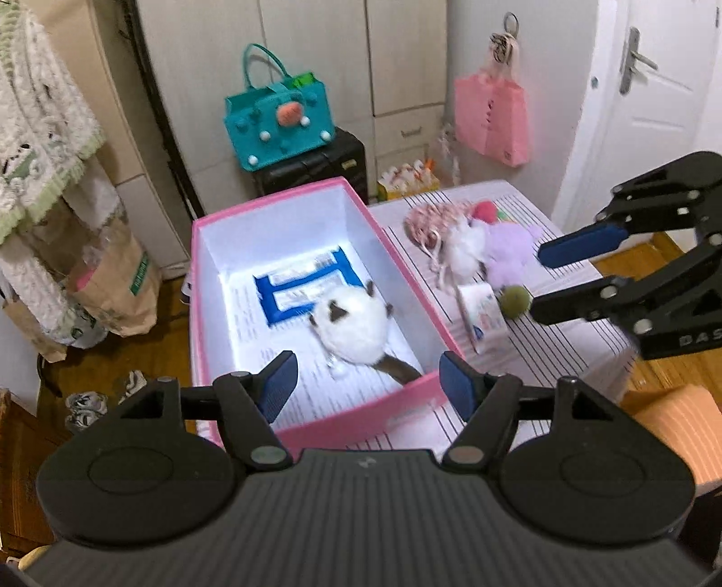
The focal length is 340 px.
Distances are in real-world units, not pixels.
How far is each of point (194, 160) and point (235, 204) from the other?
0.801ft

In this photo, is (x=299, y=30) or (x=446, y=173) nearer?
(x=299, y=30)

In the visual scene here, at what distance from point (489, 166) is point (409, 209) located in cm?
82.1

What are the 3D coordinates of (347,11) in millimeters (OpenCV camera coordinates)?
(-58, -879, 849)

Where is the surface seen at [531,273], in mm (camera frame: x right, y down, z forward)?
(242, -7, 448)

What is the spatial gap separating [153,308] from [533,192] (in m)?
1.386

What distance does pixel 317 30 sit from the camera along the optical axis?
2.836 ft

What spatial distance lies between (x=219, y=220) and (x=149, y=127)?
3.342ft

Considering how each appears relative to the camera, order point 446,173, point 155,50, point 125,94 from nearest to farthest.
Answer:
point 155,50, point 125,94, point 446,173

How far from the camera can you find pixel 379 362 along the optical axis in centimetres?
35.8

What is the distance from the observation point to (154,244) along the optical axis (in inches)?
47.81

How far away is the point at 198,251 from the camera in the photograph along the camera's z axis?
0.362m

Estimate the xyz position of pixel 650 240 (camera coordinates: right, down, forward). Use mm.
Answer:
(1591, -210, 1359)

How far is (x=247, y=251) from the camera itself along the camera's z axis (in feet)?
1.465

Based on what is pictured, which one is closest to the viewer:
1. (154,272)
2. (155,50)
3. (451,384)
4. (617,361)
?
(451,384)

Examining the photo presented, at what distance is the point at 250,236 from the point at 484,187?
1.418ft

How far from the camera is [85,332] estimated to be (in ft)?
2.960

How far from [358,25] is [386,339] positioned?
3.512 ft

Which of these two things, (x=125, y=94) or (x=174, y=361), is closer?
(x=125, y=94)

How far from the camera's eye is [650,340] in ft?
0.303

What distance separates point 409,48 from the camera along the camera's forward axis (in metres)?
1.038

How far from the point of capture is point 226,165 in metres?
1.048

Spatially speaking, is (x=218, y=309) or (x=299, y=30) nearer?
(x=218, y=309)
